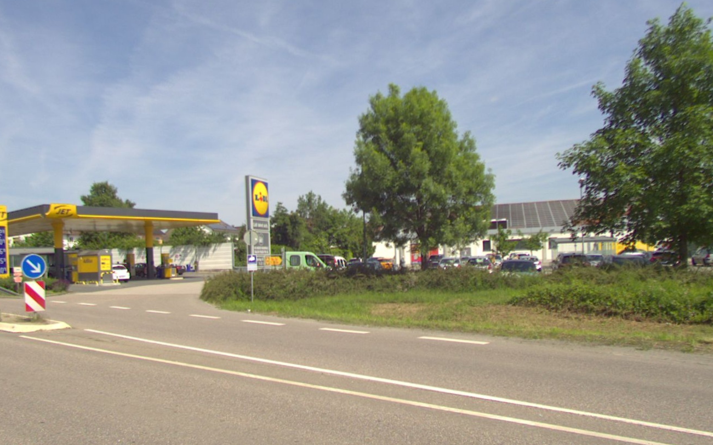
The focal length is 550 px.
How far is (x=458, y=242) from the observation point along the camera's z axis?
20725 millimetres

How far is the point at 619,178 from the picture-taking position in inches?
749

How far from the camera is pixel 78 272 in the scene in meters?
41.5

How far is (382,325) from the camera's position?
13.5m

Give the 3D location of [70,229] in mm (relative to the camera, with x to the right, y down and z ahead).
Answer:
(-25904, 533, 47859)

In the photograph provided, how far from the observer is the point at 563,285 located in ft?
51.1

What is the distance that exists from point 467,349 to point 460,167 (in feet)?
43.6

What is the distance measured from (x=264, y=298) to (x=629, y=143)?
1413cm

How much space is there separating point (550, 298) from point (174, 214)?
38.6m

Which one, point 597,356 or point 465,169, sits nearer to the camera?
point 597,356

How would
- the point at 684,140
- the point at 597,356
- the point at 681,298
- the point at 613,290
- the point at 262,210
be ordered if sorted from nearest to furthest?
the point at 597,356 → the point at 681,298 → the point at 613,290 → the point at 684,140 → the point at 262,210

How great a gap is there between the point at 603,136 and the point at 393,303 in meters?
9.69

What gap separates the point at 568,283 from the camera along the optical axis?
18.6m

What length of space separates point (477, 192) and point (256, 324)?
10.6 metres

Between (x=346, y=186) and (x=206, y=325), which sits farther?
(x=346, y=186)

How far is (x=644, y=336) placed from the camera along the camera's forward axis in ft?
34.7

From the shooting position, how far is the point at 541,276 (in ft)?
64.2

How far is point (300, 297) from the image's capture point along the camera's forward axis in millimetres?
20743

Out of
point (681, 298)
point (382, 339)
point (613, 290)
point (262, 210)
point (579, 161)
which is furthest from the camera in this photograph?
point (262, 210)

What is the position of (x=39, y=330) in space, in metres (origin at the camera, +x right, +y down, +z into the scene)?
(-7.89, 2.59, 12.88)

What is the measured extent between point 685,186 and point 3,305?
91.2 ft

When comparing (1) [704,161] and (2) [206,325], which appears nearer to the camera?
(2) [206,325]

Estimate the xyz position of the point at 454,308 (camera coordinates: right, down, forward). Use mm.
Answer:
(2856, 2489, 16270)
